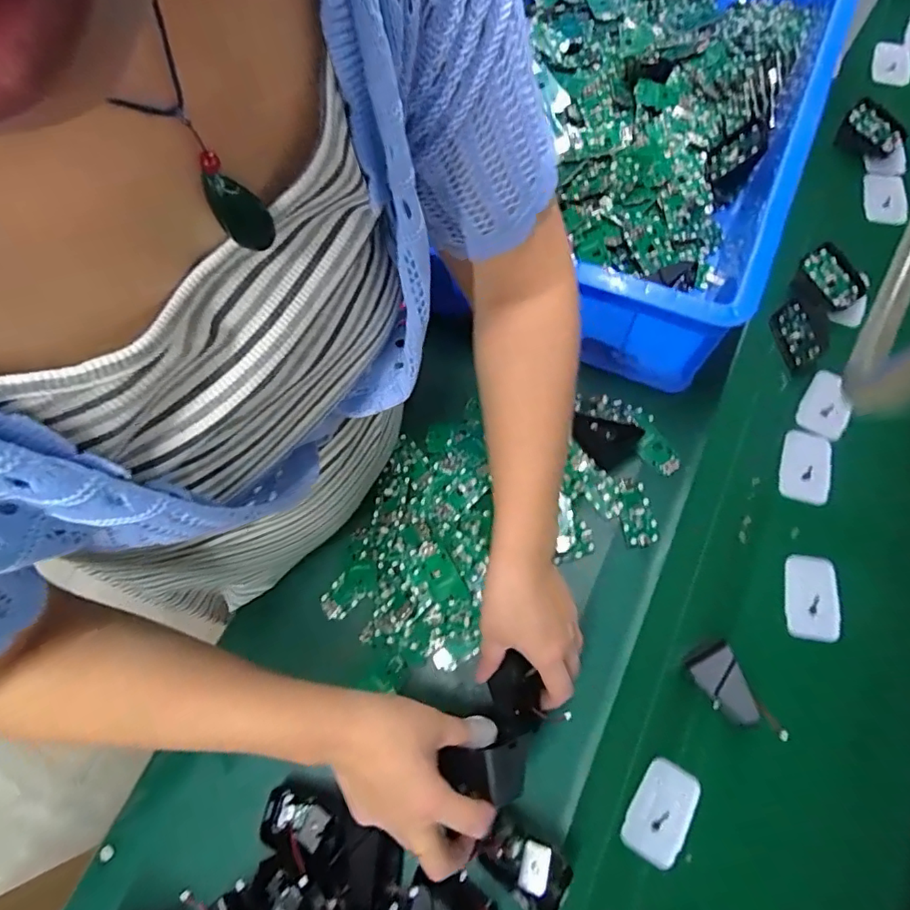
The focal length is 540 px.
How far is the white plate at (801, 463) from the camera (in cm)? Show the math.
Opposite edges: (803, 431), (804, 503)
Actual span ≈ 7.1 cm
Span in the image = √((804 - 803)² + (503 - 431)²) = 72 px
Distance from the camera = focal length × actual span / span in the image = 540 × 7.1 / 72 = 53.2 cm
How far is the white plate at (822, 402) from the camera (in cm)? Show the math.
Opposite edges: (838, 374), (813, 434)
Actual span ≈ 6.6 cm
Span in the image = √((838 - 813)² + (434 - 374)²) = 65 px
Distance from the camera = focal length × actual span / span in the image = 540 × 6.6 / 65 = 54.8 cm
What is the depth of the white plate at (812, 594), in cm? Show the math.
Opposite edges: (812, 556), (812, 641)
Actual span ≈ 7.7 cm
Span in the image = 641 - 556 = 85 px
Distance from the camera = focal length × actual span / span in the image = 540 × 7.7 / 85 = 48.9 cm
